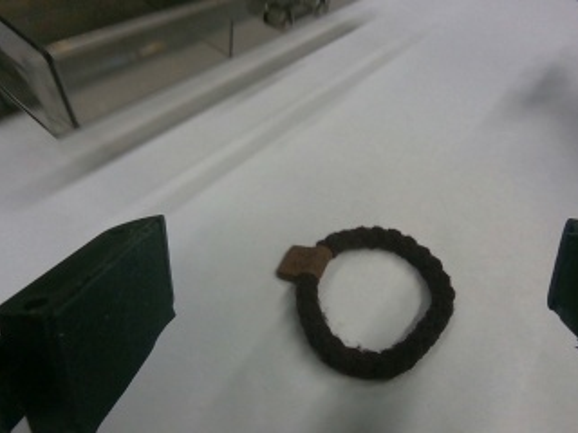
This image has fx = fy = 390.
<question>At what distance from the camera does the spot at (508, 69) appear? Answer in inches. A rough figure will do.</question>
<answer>11in or so.</answer>
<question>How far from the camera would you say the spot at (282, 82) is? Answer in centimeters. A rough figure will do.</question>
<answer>The camera is 23cm from the spot at (282, 82).</answer>
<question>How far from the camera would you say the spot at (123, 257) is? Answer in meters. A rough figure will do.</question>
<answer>That's 0.08m.</answer>
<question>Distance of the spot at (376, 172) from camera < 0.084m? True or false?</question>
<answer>false</answer>
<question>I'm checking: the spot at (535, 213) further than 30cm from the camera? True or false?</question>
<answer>false</answer>
